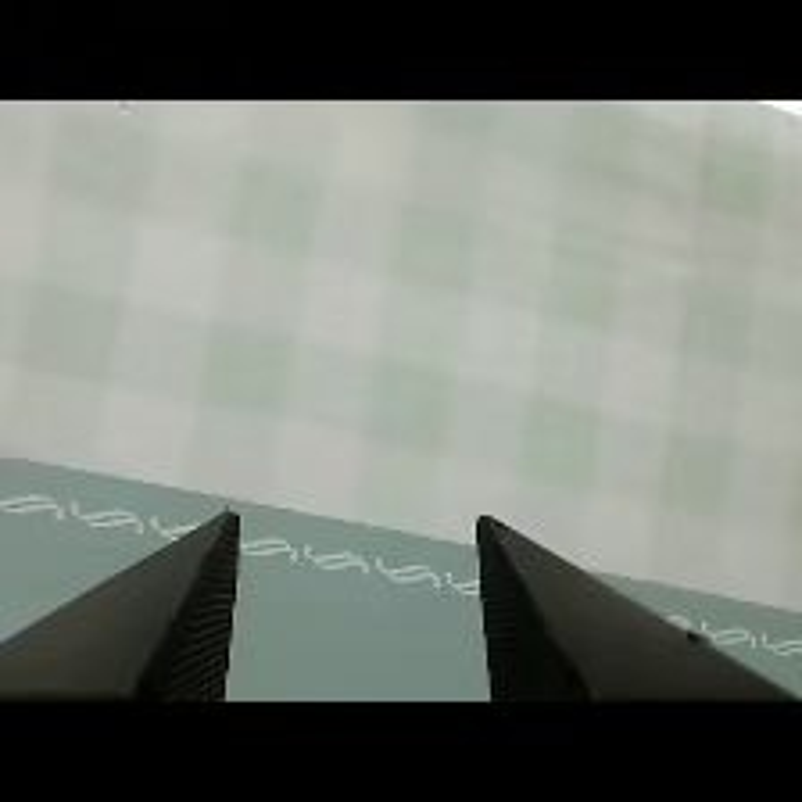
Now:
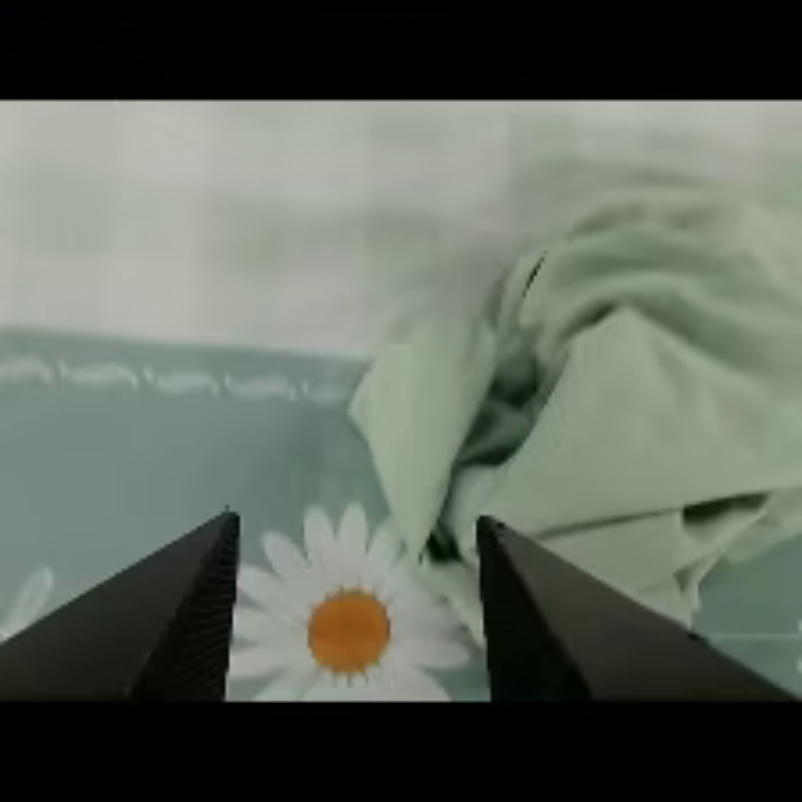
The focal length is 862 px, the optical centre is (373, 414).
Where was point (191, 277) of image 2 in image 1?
[346, 450]
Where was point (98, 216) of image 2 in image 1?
[267, 385]
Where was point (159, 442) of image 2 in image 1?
[299, 611]
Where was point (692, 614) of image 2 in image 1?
out of view
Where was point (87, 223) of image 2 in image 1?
[256, 392]
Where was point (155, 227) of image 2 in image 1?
[318, 399]
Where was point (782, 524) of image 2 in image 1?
out of view
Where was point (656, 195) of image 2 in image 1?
out of view
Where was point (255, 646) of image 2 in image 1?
out of view
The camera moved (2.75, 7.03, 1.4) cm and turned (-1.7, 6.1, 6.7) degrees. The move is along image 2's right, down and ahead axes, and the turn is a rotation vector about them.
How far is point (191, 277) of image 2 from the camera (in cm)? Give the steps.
Match in image 1: (346, 450)
Lens distortion: small
Without the rotation = (346, 450) rotated by (1.7, -6.1, -6.7) degrees = (257, 433)
Parallax in y = 433 − 277 = 156 px
Pixels from centre = 433 − 414 = 19 px
Depth = (focal length × move down − pixels from centre × move ahead) / parallax = (862 × 7.03 − 19 × 1.4) / 156 = (6059.86 − 26.6) / 156 = 6033.26 / 156 = 38.7 cm
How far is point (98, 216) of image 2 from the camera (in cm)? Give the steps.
Match in image 1: (267, 385)
Lens distortion: small
Without the rotation = (267, 385) rotated by (1.7, -6.1, -6.7) degrees = (168, 377)
Parallax in y = 377 − 216 = 161 px
Pixels from centre = 377 − 414 = -37 px
Depth = (focal length × move down − pixels from centre × move ahead) / parallax = (862 × 7.03 − (-37) × 1.4) / 161 = (6059.86 − (-51.8)) / 161 = 6111.66 / 161 = 38.0 cm
